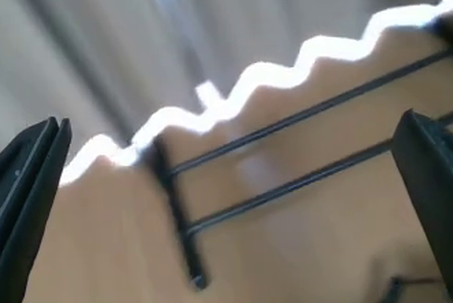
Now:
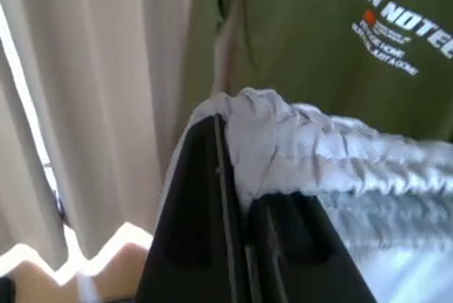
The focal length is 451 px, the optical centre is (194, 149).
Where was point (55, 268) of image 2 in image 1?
[196, 120]
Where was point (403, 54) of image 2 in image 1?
out of view
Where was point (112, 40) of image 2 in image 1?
out of view
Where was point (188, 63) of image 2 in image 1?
out of view
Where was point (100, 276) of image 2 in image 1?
[240, 116]
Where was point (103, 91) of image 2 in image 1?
out of view
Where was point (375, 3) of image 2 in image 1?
out of view
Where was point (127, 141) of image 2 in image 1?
out of view
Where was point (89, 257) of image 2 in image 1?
[225, 101]
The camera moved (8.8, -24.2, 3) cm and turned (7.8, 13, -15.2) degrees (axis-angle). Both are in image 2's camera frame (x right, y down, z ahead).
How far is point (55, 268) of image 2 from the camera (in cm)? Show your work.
Match in image 1: (196, 120)
Lens distortion: small
Without the rotation = (196, 120) rotated by (-7.8, -13, 15.2) degrees = (93, 169)
Shift in y = 169 - 268 = -99 px
Pixels from centre = 169 - 149 = 20 px
Depth = (focal length * move down - pixels from centre * move ahead) / shift = (451 * (-24.2) - 20 * 3) / (-99) = (-10914.2 - 60) / (-99) = -10974.2 / (-99) = 110.9 cm
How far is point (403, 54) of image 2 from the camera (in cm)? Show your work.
Match in image 1: out of view, so can't triangulate
Depth: about 45.7 cm
